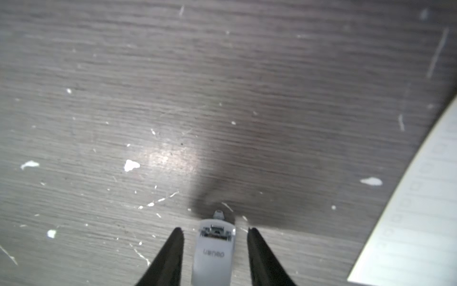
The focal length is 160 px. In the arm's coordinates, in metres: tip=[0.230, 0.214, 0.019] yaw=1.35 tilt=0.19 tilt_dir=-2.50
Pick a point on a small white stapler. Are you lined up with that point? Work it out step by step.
Small white stapler: pixel (214, 253)
Spot straight below the gripper: (221, 235)
Gap right in the picture: about -0.001 m
Gap up in the picture: about 0.002 m
Picture right, in the arm's axes = (cos(yaw), sin(yaw)) = (cos(1.35), sin(1.35)) = (0.219, 0.976)
Picture up, in the arm's axes = (-sin(yaw), cos(yaw)) = (-0.976, 0.219)
Move = gap right * picture right + gap up * picture up = -0.001 * (0.219, 0.976) + 0.002 * (-0.976, 0.219) = (-0.002, -0.001) m
New position = tip + move = (0.230, 0.214) + (-0.002, -0.001) = (0.228, 0.213) m
Length of the move = sqrt((-0.002)^2 + (-0.001)^2) = 0.002 m
Lined up (within 0.02 m)? 0.002 < 0.02, so yes
